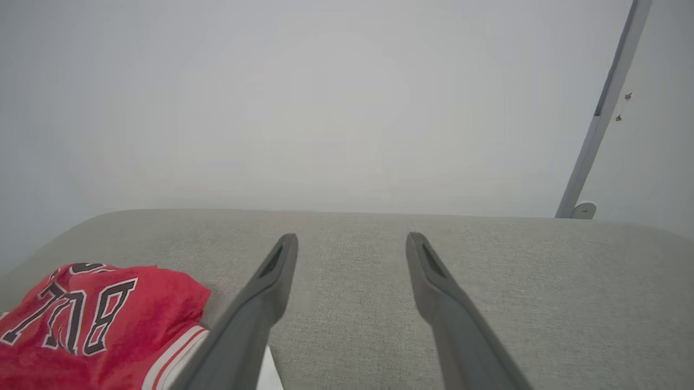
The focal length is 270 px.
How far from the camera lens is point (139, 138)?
1.976ft

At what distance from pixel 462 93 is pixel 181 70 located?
516mm

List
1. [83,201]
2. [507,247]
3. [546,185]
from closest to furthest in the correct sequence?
[507,247] < [546,185] < [83,201]

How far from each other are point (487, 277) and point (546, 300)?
5.6cm

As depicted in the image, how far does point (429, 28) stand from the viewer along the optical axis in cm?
41.6

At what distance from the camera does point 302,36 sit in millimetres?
448

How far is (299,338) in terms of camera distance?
0.843 feet

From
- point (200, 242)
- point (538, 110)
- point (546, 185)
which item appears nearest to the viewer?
point (200, 242)

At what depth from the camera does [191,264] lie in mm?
363

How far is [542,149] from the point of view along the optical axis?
48.2 centimetres

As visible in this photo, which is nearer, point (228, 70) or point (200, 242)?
point (200, 242)

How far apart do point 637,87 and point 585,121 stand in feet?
0.446

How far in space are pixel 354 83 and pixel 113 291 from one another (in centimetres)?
43.1

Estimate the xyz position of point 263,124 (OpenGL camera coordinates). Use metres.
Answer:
(-0.166, 0.137, -0.539)

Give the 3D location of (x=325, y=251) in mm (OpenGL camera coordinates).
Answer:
(-29, -76, -359)

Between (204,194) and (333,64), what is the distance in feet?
1.428

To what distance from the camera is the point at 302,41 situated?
45.2cm

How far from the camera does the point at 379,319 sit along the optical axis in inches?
10.45

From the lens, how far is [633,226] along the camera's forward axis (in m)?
0.362

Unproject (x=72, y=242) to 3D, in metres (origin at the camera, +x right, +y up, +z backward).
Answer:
(-0.485, -0.086, -0.460)

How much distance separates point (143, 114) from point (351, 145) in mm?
449

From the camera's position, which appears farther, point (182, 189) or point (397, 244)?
point (182, 189)

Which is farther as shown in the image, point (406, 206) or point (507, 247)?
point (406, 206)
